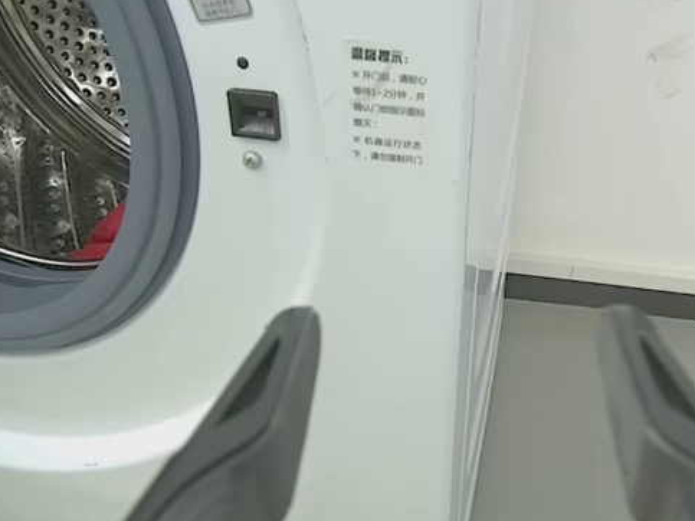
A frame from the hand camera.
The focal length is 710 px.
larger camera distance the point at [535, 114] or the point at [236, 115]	the point at [535, 114]
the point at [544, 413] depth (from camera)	0.828 m
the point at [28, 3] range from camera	0.776 m
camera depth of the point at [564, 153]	0.893 m
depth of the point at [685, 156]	0.842 m
